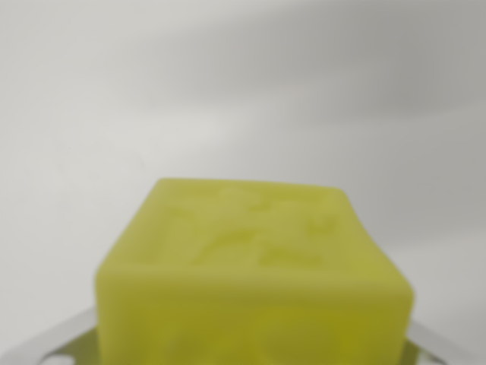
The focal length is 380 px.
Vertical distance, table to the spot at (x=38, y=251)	0 millimetres
